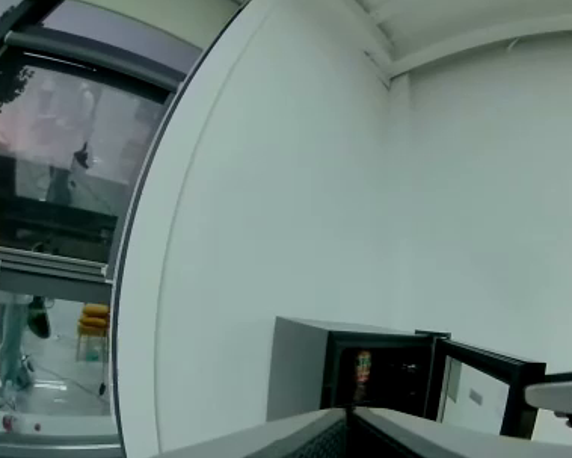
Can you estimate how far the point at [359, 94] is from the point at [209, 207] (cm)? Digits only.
108.4

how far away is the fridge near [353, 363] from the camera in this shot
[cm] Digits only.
56.8

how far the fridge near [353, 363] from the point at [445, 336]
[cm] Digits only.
28.4

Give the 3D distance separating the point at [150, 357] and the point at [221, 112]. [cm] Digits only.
74.2

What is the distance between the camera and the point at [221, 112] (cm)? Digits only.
76.1

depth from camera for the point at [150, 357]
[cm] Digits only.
50.0

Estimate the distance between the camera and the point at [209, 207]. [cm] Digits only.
68.8

